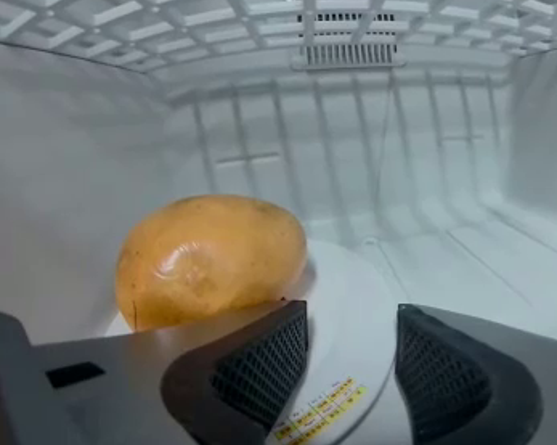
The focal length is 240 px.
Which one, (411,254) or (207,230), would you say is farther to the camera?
(411,254)

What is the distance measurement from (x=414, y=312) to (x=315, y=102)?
0.183 meters

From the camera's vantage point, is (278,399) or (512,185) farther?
(512,185)

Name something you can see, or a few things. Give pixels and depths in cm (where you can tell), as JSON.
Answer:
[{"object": "white plate", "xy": [352, 323]}, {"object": "round yellow-orange food", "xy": [211, 257], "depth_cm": 9.9}, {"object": "open fridge", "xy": [475, 155], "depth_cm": 18.8}]

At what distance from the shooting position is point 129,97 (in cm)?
16.8

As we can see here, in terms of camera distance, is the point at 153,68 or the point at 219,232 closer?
the point at 219,232

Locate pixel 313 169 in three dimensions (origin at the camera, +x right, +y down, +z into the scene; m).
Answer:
(0.031, -0.049, 0.218)

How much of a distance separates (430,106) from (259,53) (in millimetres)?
168

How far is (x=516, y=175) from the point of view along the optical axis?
172 millimetres

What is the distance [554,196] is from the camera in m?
0.127

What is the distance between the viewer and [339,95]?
0.192 metres

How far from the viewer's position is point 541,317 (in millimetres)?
79

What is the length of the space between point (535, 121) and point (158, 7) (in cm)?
29.9

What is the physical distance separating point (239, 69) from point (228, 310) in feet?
0.623

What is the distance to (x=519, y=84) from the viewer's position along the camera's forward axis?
0.137 meters

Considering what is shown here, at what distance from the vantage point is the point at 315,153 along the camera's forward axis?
0.698 ft

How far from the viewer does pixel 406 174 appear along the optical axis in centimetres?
20.8

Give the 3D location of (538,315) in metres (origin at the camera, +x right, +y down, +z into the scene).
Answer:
(0.134, 0.058, 0.081)
